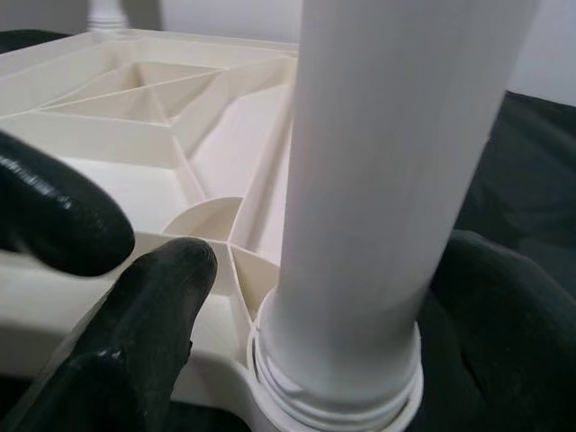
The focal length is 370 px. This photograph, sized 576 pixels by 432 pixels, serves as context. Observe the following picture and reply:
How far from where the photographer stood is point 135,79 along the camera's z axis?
38.6 cm

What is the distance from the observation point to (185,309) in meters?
0.076

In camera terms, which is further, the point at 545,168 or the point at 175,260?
the point at 545,168

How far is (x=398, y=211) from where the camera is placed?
0.204 feet

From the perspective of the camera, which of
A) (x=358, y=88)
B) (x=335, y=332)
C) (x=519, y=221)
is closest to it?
(x=358, y=88)

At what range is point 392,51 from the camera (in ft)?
0.166

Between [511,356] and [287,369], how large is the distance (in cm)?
4.6

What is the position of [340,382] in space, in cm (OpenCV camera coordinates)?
(1.2, 3.8, 8.1)

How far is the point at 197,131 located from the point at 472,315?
0.270m

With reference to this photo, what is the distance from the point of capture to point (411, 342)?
0.283 feet

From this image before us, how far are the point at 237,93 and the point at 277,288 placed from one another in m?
0.344

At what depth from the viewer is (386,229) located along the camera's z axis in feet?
0.209

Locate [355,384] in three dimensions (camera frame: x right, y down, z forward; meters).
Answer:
(0.015, 0.039, 0.082)

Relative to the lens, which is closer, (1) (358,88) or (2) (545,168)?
(1) (358,88)

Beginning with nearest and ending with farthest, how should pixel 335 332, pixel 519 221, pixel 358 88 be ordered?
pixel 358 88
pixel 335 332
pixel 519 221

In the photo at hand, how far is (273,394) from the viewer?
85 millimetres

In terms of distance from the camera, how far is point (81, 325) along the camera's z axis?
0.061 metres

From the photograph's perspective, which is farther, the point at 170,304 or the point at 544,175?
the point at 544,175

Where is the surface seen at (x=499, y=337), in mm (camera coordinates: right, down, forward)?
(40, 24, 68)

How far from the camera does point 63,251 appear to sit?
0.071 meters

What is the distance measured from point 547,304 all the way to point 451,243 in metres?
0.022

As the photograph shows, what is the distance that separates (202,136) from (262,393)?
249 millimetres
